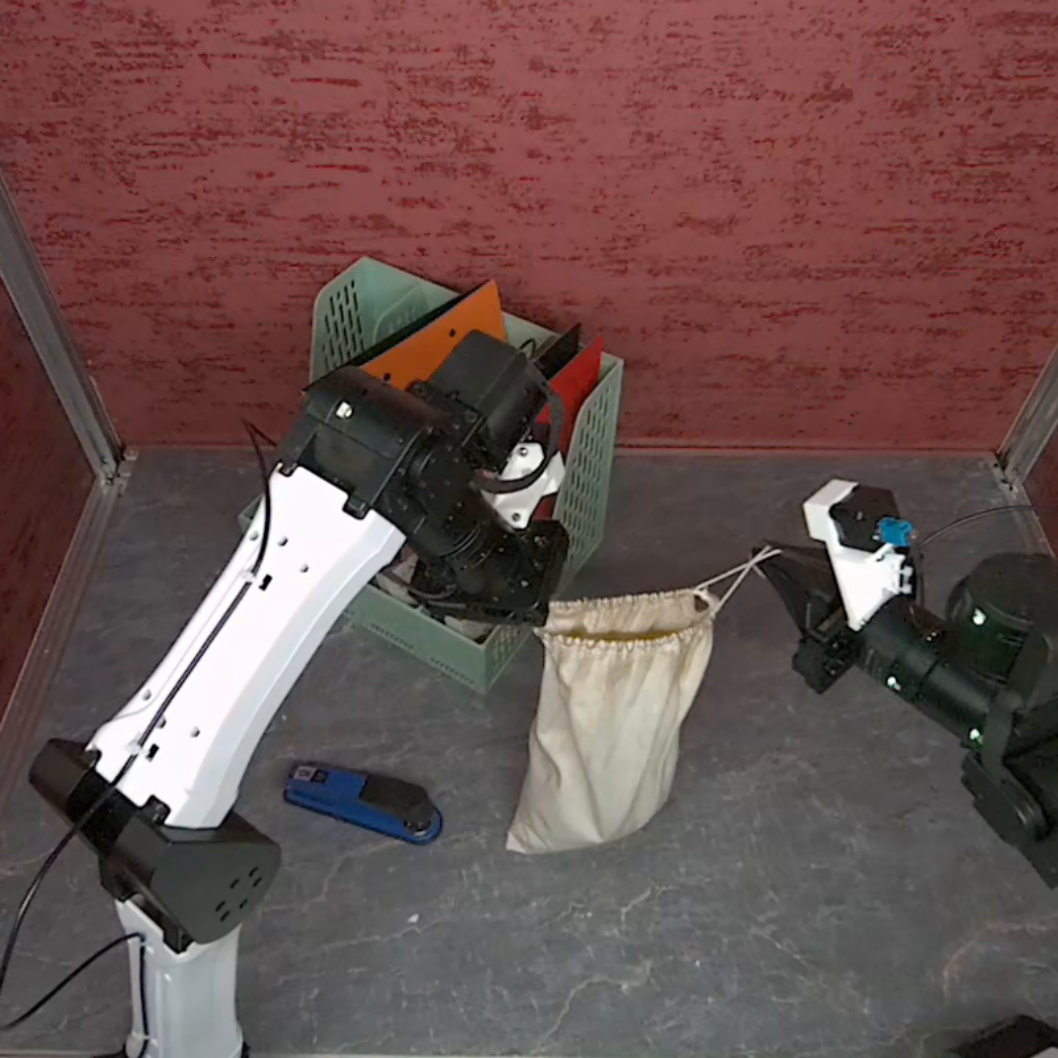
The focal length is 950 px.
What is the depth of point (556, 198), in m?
0.986
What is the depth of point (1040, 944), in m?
0.857
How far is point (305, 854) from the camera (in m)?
0.900
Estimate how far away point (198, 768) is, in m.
0.455
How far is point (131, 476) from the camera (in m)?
1.225
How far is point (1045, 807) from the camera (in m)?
0.517
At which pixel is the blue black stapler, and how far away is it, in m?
(409, 810), 0.889 m
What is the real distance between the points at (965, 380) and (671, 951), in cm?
78.8
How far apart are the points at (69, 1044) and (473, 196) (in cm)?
86.5
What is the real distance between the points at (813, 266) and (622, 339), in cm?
22.6
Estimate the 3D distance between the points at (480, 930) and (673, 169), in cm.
75.8
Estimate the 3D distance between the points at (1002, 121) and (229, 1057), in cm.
104.7
